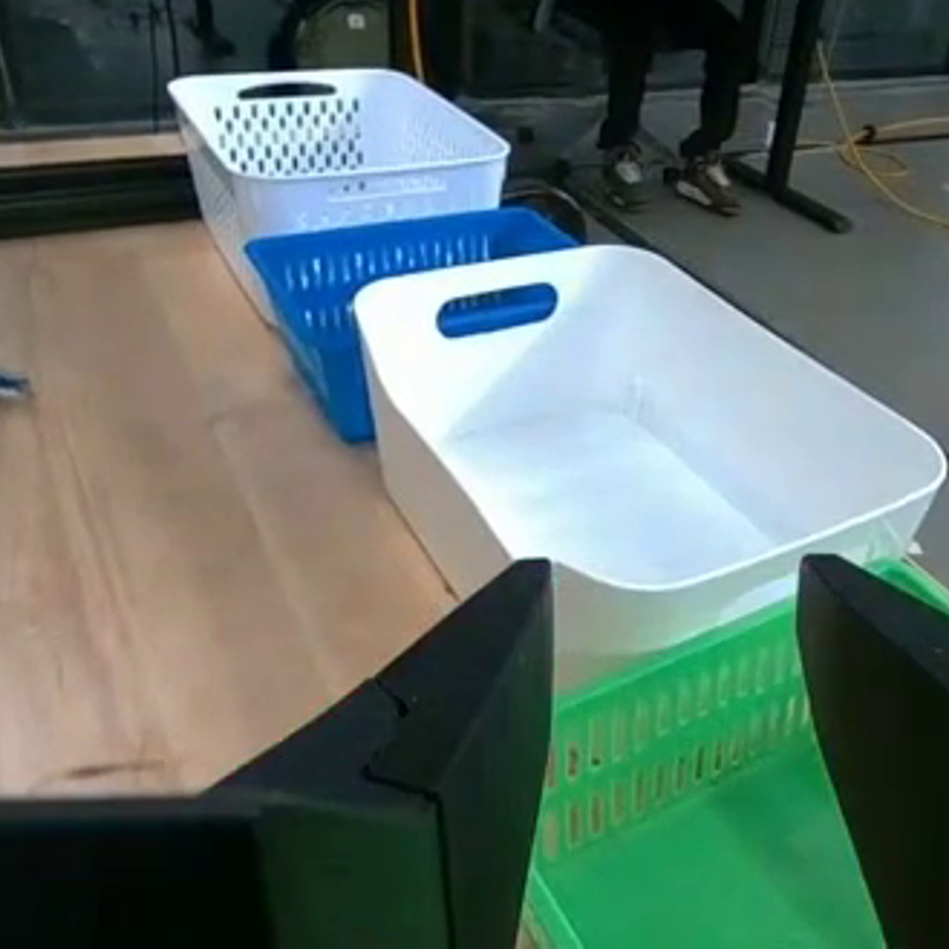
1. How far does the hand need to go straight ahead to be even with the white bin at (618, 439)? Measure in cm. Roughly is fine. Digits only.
30
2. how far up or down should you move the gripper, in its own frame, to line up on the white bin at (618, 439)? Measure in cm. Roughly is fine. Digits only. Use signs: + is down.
10
